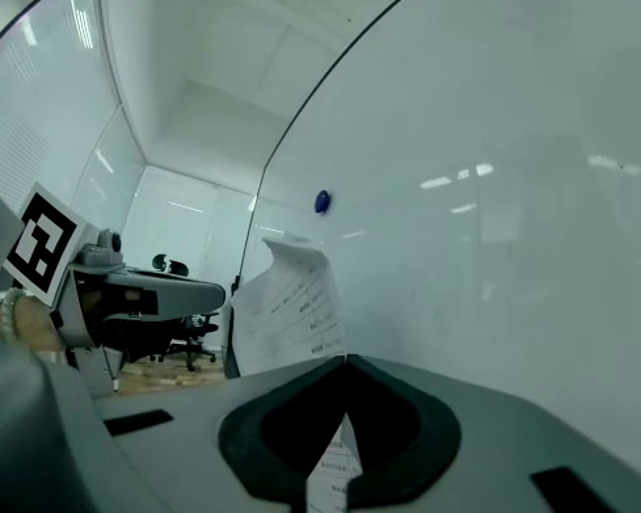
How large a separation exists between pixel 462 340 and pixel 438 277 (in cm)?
3.5

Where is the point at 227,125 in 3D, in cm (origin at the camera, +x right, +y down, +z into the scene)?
(-153.4, -208.1, 273.8)

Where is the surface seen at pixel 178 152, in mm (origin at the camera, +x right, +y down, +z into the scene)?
(-2161, -1538, 2503)

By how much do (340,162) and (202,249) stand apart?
2.992 m

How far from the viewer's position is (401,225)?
0.415ft

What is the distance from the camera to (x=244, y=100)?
267.2cm

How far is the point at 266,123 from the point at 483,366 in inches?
151.50

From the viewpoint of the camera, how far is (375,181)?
6.42 inches

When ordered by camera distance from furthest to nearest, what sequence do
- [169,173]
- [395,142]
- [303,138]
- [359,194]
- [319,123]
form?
1. [169,173]
2. [303,138]
3. [319,123]
4. [359,194]
5. [395,142]

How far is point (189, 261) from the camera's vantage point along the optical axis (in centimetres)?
258.0

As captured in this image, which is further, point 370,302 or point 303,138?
point 303,138

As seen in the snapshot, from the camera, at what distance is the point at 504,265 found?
0.214ft

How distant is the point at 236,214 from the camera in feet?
9.716

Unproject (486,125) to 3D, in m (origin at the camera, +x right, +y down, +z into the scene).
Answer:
(0.095, -0.078, 0.079)

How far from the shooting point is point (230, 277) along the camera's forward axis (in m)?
2.826

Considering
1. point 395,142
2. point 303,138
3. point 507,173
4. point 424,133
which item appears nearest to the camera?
point 507,173

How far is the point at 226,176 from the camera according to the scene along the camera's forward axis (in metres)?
2.863

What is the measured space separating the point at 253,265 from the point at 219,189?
281.1 cm

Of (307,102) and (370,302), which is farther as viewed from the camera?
(307,102)

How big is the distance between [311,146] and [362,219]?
0.281 meters

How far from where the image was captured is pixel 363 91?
0.752 feet

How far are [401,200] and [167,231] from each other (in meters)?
3.232

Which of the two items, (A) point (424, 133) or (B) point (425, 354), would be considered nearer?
(B) point (425, 354)
